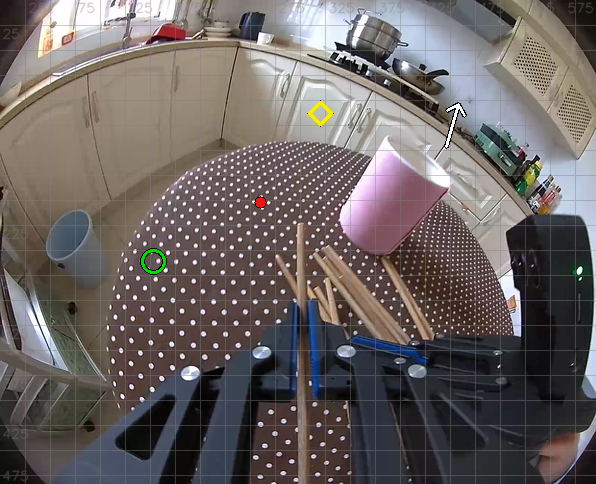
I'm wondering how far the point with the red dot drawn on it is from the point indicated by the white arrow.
175 cm
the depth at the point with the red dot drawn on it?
It's about 28 cm away.
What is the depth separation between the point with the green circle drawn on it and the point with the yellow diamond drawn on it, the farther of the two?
About 89 cm further away.
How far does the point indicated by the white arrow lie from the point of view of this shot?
Close to 110 cm.
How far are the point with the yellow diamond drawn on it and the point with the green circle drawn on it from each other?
About 119 cm apart.
